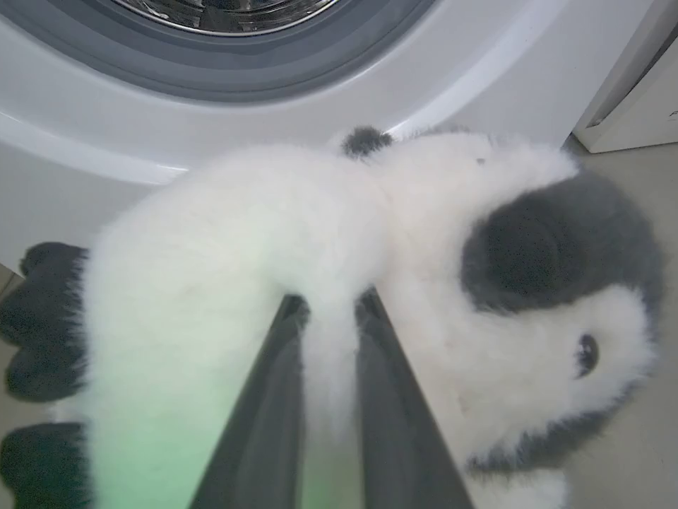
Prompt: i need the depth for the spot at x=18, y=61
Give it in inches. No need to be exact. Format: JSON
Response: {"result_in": 9}

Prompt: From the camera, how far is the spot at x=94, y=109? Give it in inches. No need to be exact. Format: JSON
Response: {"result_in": 10}

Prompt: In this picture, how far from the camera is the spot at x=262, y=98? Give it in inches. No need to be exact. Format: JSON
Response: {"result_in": 11}

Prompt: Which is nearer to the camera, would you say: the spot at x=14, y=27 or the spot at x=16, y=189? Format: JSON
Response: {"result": "spot at x=14, y=27"}

